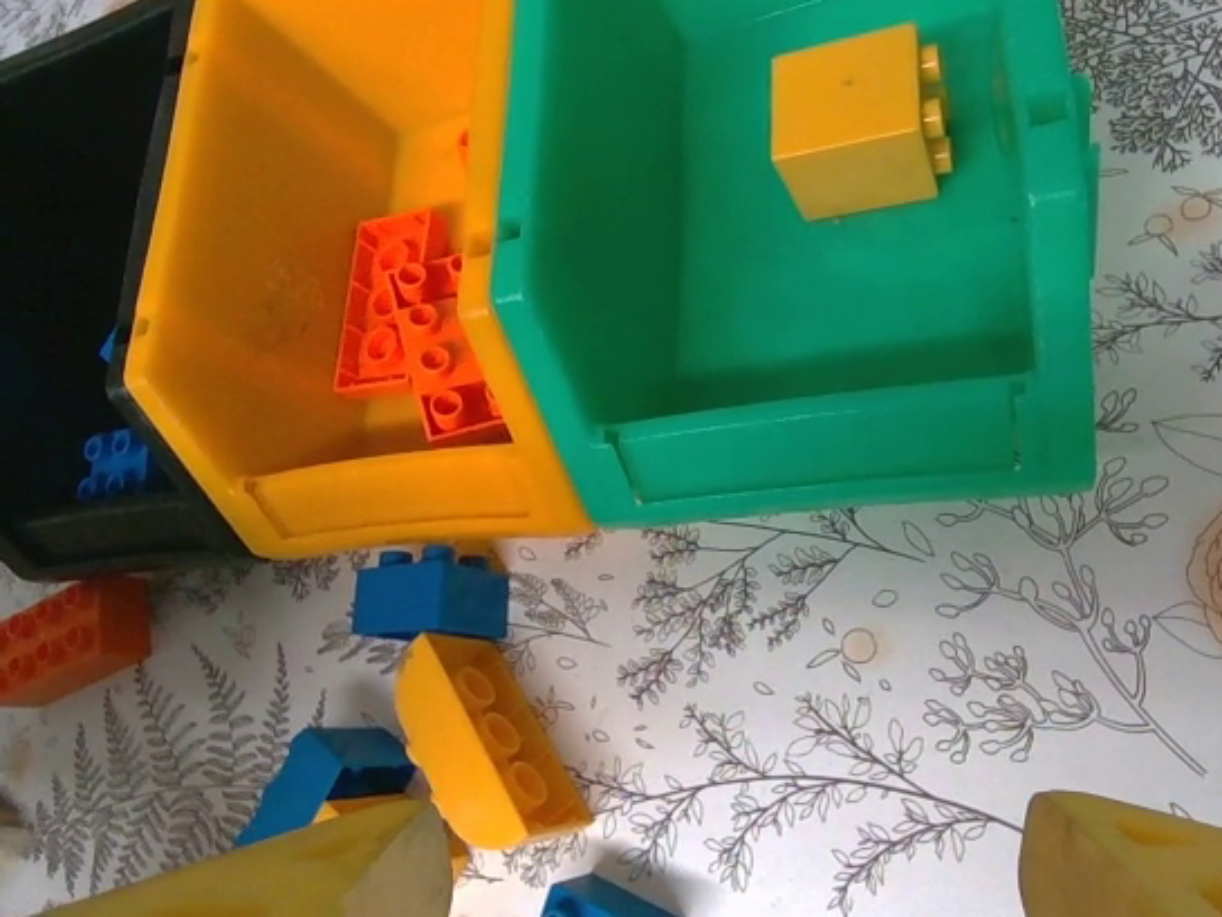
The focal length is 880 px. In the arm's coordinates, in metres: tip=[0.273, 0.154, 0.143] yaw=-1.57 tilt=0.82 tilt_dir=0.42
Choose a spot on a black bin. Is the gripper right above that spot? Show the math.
Black bin: at (68, 236)
Spot straight below the gripper: (950, 794)
Gap right in the picture ≈ -0.306 m
Gap up in the picture ≈ 0.207 m
Picture right, in the arm's axes = (cos(yaw), sin(yaw)) = (cos(-1.57), sin(-1.57)) = (0.001, -1.000)
Picture up, in the arm's axes = (-sin(yaw), cos(yaw)) = (1.000, 0.001)
Move = gap right * picture right + gap up * picture up = -0.306 * (0.001, -1.000) + 0.207 * (1.000, 0.001) = (0.207, 0.306) m
Goal = tip + move = (0.273, 0.154) + (0.207, 0.306) = (0.480, 0.460) m
Length of the move = sqrt(0.207^2 + 0.306^2) = 0.369 m
Lined up (within 0.02 m)? 0.369 >= 0.02, so no
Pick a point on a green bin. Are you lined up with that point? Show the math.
Green bin: at (830, 447)
Spot straight below the gripper: (950, 794)
Gap right in the picture ≈ -0.012 m
Gap up in the picture ≈ 0.075 m
Picture right, in the arm's axes = (cos(yaw), sin(yaw)) = (cos(-1.57), sin(-1.57)) = (0.001, -1.000)
Picture up, in the arm's axes = (-sin(yaw), cos(yaw)) = (1.000, 0.001)
Move = gap right * picture right + gap up * picture up = -0.012 * (0.001, -1.000) + 0.075 * (1.000, 0.001) = (0.075, 0.012) m
Goal = tip + move = (0.273, 0.154) + (0.075, 0.012) = (0.348, 0.166) m
Length of the move = sqrt(0.075^2 + 0.012^2) = 0.076 m
Lined up (within 0.02 m)? 0.076 >= 0.02, so no
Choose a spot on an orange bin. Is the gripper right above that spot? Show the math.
Orange bin: at (384, 507)
Spot straight below the gripper: (950, 794)
Gap right in the picture ≈ -0.142 m
Gap up in the picture ≈ 0.079 m
Picture right, in the arm's axes = (cos(yaw), sin(yaw)) = (cos(-1.57), sin(-1.57)) = (0.001, -1.000)
Picture up, in the arm's axes = (-sin(yaw), cos(yaw)) = (1.000, 0.001)
Move = gap right * picture right + gap up * picture up = -0.142 * (0.001, -1.000) + 0.079 * (1.000, 0.001) = (0.079, 0.142) m
Goal = tip + move = (0.273, 0.154) + (0.079, 0.142) = (0.352, 0.296) m
Length of the move = sqrt(0.079^2 + 0.142^2) = 0.162 m
Lined up (within 0.02 m)? 0.162 >= 0.02, so no
